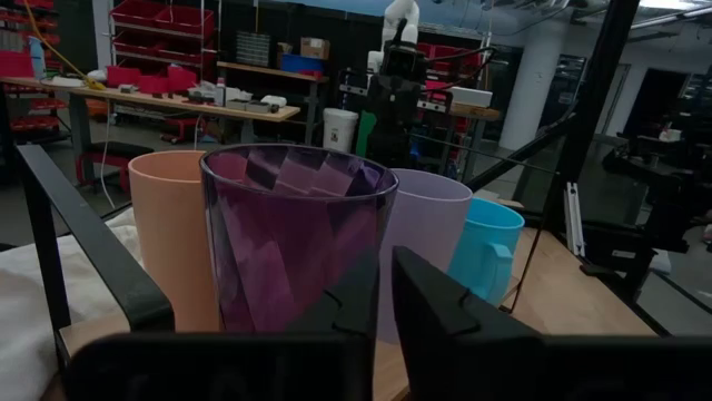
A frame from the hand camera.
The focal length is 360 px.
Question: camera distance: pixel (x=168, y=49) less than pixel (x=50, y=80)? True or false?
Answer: false

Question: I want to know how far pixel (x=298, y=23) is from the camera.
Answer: About 4.78 m.

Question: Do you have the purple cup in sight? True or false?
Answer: true

